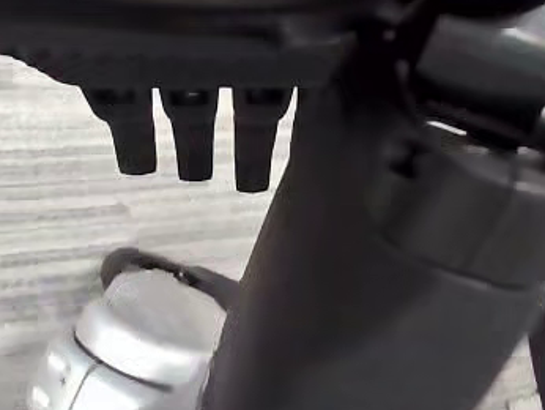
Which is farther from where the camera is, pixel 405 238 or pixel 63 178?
pixel 63 178

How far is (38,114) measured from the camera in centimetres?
61.8

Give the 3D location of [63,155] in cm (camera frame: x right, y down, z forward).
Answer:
(-27.8, -6.6, 61.5)

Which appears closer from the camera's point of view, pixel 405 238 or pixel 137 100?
pixel 405 238

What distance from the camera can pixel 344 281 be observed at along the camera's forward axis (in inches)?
2.65

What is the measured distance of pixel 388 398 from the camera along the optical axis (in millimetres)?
74

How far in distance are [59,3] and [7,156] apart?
0.63 m

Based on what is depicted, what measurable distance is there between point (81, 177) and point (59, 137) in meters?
0.06

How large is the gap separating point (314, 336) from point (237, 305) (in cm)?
2.3

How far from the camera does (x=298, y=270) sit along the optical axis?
7.3cm

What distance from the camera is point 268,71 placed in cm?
6.4

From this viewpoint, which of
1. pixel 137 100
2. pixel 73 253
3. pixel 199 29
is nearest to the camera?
pixel 199 29

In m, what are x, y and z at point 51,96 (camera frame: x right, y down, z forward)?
(-0.302, -0.148, 0.628)

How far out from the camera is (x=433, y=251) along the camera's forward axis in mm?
60

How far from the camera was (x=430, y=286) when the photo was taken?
0.06 meters

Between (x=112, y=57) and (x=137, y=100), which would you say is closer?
(x=112, y=57)

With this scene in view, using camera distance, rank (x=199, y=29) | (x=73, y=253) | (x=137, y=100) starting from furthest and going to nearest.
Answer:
1. (x=73, y=253)
2. (x=137, y=100)
3. (x=199, y=29)

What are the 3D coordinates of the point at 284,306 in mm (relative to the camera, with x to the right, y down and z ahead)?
(2, 16, 76)

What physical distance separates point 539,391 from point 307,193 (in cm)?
79.2

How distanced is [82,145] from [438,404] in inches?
24.79

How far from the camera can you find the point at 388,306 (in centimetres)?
6.6

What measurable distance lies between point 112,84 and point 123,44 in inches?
0.64

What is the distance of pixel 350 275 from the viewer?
6.6 centimetres
